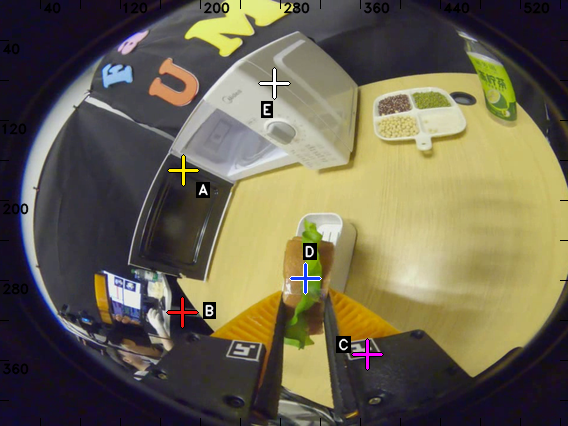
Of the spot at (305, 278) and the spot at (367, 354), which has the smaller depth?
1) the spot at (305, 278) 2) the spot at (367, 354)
2)

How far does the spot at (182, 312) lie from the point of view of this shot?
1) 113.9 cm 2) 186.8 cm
1)

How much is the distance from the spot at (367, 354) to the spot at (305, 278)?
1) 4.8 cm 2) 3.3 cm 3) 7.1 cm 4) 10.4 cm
3)

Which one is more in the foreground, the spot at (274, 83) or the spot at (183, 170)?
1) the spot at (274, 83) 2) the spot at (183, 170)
1)

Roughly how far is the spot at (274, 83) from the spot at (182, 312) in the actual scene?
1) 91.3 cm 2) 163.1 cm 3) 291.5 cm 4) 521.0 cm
2)

